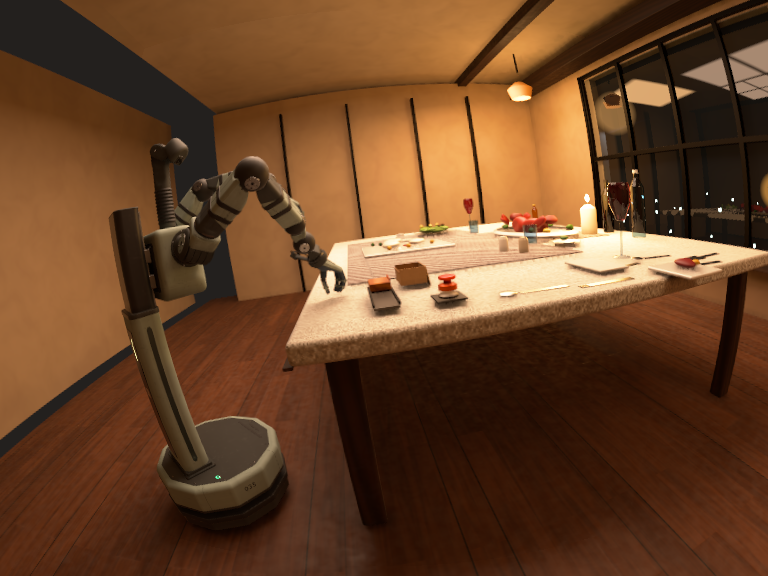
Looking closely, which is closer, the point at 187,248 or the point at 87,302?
the point at 187,248

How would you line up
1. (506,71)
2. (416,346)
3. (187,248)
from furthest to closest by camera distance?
(506,71) → (187,248) → (416,346)

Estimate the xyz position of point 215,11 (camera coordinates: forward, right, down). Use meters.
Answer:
(2.174, -1.466, -2.405)

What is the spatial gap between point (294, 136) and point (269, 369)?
12.329 ft

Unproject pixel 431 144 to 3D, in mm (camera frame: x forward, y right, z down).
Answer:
(5114, 730, -2206)

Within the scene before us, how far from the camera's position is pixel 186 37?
2430 mm

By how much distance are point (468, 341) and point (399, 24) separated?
3.278m

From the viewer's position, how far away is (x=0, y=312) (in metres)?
1.613

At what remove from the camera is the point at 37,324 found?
204.8 cm

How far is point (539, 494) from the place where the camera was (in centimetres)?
105.1

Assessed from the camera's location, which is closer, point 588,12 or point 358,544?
point 358,544

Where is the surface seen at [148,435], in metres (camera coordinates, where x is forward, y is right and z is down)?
(1.655, -1.398, 0.876)

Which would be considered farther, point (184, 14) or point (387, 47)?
point (387, 47)

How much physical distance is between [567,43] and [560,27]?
1.752 ft

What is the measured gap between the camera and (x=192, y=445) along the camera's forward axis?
1020mm

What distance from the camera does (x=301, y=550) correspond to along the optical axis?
3.096 ft

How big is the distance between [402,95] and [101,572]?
5.969 m

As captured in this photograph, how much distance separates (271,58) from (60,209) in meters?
2.877

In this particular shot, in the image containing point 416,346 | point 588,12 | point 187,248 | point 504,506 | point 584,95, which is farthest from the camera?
point 584,95

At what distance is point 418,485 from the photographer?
1.229 m

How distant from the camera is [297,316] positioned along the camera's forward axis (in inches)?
155.51

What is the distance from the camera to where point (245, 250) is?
5.149 m

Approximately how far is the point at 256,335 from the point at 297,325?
273.8 cm
